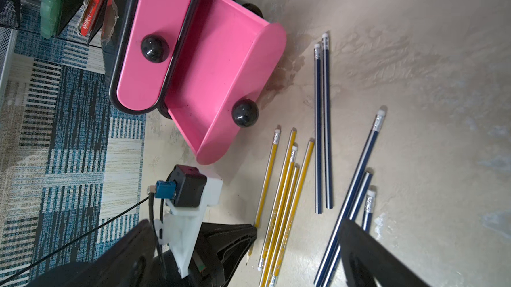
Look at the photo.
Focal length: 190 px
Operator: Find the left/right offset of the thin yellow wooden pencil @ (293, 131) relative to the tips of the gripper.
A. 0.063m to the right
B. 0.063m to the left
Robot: A
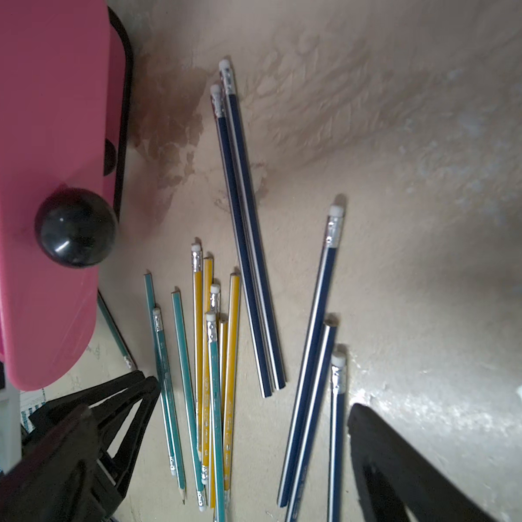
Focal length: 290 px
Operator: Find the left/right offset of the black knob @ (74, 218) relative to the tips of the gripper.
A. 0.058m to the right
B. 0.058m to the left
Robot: B
